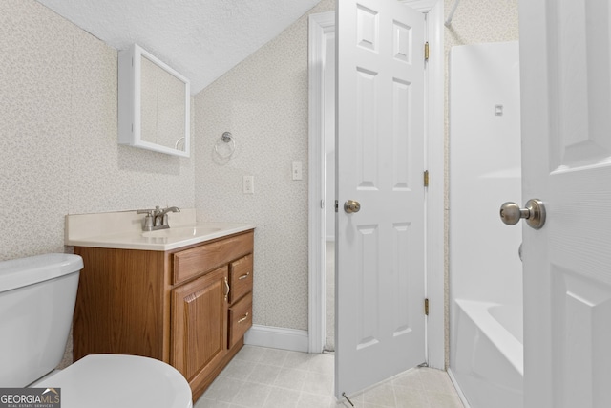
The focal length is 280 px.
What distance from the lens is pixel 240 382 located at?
147 cm

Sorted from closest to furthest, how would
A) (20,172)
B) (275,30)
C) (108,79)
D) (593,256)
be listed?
(593,256)
(20,172)
(108,79)
(275,30)

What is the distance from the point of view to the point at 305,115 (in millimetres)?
1808

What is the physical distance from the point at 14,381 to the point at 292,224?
1.33 meters

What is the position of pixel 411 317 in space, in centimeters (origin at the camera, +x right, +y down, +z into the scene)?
(59, 63, 156)

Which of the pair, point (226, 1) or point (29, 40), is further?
point (226, 1)

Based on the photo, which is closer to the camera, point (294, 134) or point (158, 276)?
point (158, 276)

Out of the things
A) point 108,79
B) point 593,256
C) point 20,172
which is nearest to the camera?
point 593,256

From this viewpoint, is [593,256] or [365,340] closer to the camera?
[593,256]

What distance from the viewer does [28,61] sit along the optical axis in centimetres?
103

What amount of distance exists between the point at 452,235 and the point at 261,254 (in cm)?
117

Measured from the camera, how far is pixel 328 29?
5.84 ft

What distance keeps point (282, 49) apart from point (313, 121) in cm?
54

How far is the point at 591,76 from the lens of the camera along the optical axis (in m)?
0.41

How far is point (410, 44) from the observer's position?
1562 millimetres

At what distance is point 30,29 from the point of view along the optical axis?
103 centimetres

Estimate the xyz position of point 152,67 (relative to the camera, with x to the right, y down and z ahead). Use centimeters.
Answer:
(-81, -72, 149)

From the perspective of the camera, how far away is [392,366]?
1498 millimetres

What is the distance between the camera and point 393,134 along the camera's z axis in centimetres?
150

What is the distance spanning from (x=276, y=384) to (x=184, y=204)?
1226 millimetres

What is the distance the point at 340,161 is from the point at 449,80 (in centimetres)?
87

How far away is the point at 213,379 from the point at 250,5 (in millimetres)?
2073

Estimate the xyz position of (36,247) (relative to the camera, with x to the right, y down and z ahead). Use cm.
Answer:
(-101, 17, 106)
